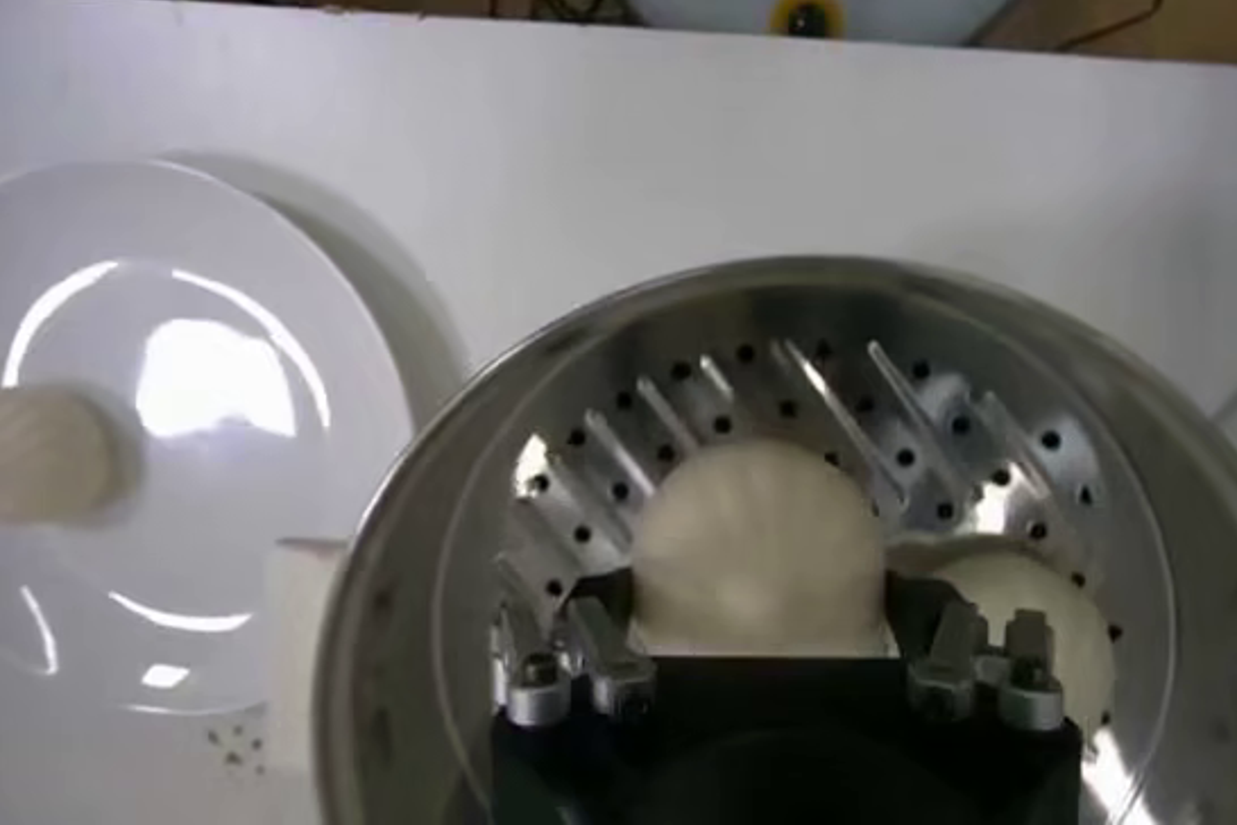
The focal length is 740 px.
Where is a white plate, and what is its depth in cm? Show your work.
Pixel: (175, 304)
Edges: (201, 175), (201, 712)
Span in pixels = 712 - 175 = 537 px
Physical span: about 32.6 cm
Distance from the camera = focal length * physical span / span in pixels = 740 * 32.6 / 537 = 44.9 cm
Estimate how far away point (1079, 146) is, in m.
0.390
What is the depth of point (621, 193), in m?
0.405
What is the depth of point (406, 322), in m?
0.422
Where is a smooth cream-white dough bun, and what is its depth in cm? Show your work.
Pixel: (53, 461)
Edges: (54, 388), (54, 520)
Span in pixels = 520 - 388 = 132 px
Physical span: about 7.6 cm
Distance from the camera = focal length * physical span / span in pixels = 740 * 7.6 / 132 = 42.6 cm
